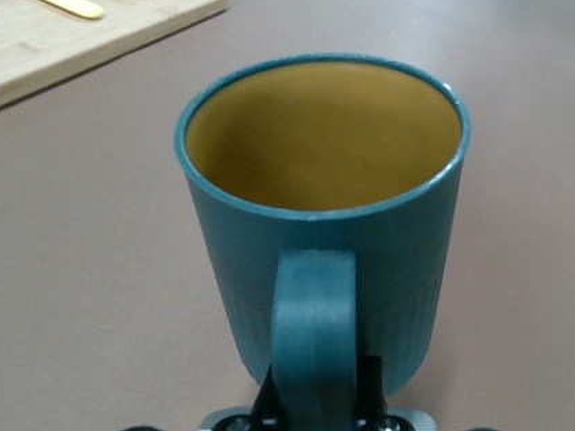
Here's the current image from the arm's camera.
From the image, the width of the small teal ribbed mug is estimated at six centimetres.
From one end to the other, the small teal ribbed mug is roughly eleven centimetres.
For the handle at pixel (314, 303) versus the small teal ribbed mug, the deeper object is the small teal ribbed mug.
